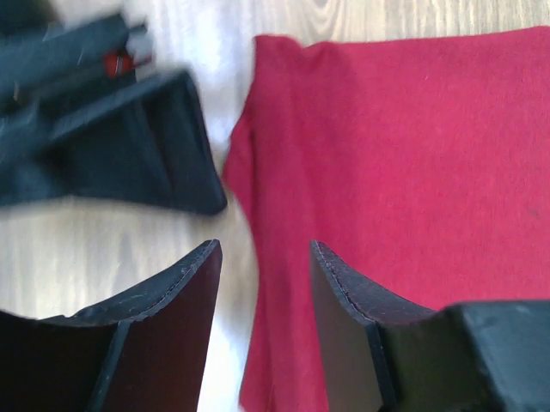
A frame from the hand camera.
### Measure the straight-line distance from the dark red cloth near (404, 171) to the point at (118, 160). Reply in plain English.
~14.9cm

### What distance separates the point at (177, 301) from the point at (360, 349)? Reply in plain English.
I get 4.9cm.

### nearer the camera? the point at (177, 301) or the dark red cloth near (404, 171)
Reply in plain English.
That would be the point at (177, 301).

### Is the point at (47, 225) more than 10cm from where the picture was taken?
yep

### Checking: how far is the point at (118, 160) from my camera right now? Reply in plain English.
I'd estimate 13.8cm.

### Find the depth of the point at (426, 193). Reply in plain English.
About 19.2cm from the camera.

